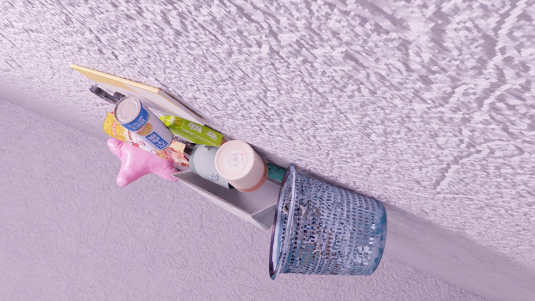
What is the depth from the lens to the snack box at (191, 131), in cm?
99.2
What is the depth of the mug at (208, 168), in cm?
108.7
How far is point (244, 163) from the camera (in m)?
0.941
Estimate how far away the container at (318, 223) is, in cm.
138.2
